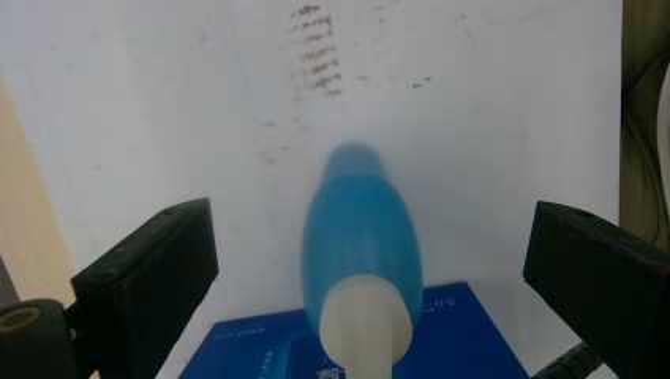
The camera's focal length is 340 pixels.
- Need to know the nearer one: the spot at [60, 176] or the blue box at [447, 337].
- The blue box at [447, 337]
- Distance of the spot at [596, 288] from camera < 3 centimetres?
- No
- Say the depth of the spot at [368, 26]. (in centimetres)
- 27.0 centimetres
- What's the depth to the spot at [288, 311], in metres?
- 0.325 metres
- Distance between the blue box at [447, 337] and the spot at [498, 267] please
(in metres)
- 0.099 metres
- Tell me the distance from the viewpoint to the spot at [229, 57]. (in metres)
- 0.276 metres
